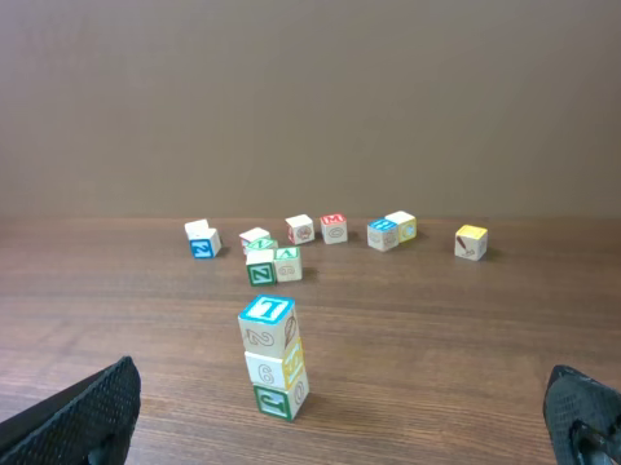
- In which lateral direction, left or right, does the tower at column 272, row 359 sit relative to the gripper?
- Left
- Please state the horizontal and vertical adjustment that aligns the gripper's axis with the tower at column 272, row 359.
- 1.9 inches to the left and 5.1 inches down
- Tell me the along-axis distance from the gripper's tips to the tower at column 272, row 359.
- 6.1 inches
